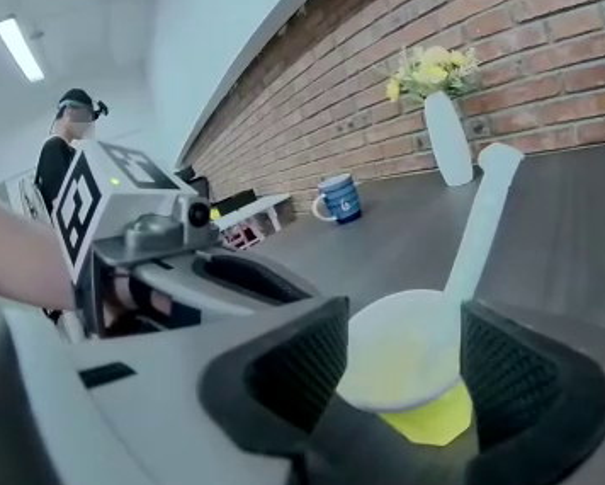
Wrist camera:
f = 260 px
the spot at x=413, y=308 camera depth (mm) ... 128
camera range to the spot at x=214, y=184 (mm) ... 2717
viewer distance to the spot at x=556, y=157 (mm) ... 326
